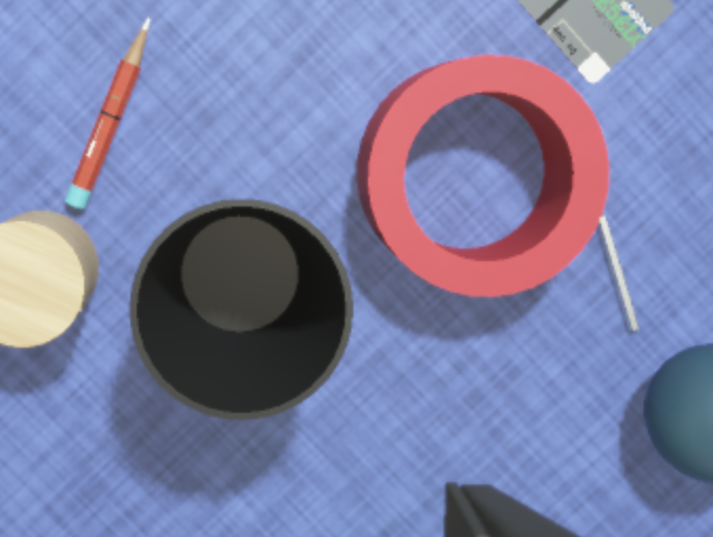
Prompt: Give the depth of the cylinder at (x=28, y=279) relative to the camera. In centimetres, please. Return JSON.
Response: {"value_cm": 47.9}

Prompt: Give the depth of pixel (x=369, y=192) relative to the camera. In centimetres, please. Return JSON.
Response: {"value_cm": 49.9}

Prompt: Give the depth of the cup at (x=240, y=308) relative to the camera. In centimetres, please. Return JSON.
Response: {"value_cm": 54.3}

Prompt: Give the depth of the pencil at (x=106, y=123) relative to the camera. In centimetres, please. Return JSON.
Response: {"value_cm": 51.7}

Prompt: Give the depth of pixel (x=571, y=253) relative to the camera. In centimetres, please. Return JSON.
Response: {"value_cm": 51.2}

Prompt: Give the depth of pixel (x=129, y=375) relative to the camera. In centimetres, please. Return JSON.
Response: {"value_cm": 54.6}

